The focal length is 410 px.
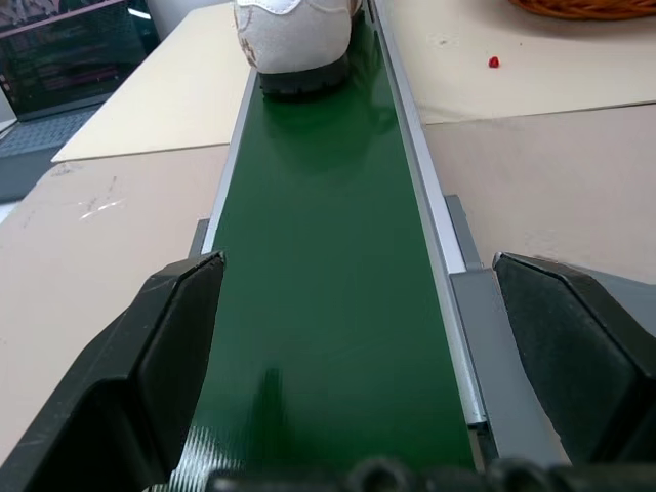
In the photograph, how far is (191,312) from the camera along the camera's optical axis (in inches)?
3.04

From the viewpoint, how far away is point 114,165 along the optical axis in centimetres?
34.7

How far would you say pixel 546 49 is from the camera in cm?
32.4

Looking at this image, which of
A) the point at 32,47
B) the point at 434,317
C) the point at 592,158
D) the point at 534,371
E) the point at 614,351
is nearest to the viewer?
the point at 614,351

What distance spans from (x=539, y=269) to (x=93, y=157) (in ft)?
1.284

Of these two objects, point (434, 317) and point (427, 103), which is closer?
point (434, 317)

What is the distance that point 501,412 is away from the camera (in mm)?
88

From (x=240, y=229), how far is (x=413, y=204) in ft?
0.211

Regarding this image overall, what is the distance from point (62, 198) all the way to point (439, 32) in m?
0.370

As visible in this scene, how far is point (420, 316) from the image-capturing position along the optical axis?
0.112 m

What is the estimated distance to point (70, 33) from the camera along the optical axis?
63.9 centimetres

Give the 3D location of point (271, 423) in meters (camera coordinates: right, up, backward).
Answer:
(-0.014, -0.044, -0.098)

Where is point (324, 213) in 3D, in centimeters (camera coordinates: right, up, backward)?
(-0.1, 1.2, -15.0)

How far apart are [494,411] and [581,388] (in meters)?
0.024

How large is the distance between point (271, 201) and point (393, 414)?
0.096 m

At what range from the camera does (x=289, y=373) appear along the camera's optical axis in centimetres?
10.6

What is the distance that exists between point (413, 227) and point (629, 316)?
7.5cm

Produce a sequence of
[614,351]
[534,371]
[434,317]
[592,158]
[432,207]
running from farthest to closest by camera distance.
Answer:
[592,158]
[432,207]
[434,317]
[534,371]
[614,351]

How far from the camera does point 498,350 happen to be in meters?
0.098

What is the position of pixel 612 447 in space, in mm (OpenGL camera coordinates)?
(46, -33, -64)

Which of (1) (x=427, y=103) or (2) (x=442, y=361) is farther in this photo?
(1) (x=427, y=103)

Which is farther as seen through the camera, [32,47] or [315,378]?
[32,47]

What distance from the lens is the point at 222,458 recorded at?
0.093m
